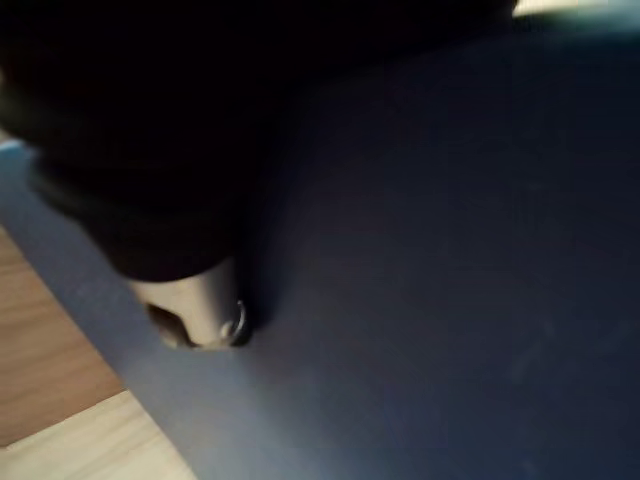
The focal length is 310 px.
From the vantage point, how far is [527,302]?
0.07 metres

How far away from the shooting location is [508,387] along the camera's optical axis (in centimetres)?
8.1

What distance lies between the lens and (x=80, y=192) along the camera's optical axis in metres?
0.07

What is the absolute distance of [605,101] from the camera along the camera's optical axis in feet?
0.16

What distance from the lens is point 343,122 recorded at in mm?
73

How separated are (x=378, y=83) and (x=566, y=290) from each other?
57mm

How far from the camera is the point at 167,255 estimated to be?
3.46 inches

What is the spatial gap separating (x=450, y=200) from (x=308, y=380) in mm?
86

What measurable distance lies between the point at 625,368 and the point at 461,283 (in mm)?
36

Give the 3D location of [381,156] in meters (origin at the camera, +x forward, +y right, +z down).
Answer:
(0.072, 0.017, -0.022)

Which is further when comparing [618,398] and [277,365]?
[277,365]

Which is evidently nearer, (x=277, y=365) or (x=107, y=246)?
(x=107, y=246)

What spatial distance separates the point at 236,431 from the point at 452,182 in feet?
0.60

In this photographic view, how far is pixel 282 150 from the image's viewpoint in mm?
85

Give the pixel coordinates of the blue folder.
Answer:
[420,280]

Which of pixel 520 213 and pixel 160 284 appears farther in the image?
pixel 160 284

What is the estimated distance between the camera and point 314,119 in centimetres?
7.6

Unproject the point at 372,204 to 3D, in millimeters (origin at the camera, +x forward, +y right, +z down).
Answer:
(78, 17, -13)
